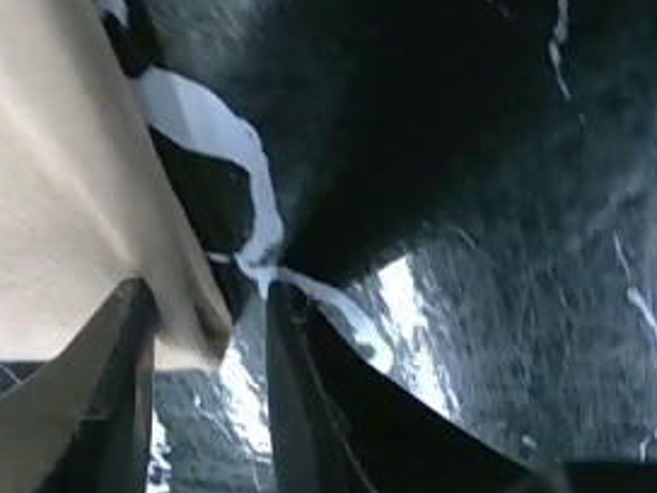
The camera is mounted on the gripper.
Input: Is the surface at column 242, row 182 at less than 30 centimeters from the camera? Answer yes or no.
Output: yes
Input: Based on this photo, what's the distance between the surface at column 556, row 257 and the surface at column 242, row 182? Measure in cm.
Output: About 4.4 centimeters apart.
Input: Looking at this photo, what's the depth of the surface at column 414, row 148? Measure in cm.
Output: The surface at column 414, row 148 sits about 12.5 centimeters away.
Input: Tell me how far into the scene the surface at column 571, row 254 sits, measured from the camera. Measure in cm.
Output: About 13.1 centimeters.
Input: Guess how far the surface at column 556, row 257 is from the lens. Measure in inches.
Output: It's about 5.2 inches away.
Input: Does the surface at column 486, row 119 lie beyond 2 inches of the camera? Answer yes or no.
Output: yes
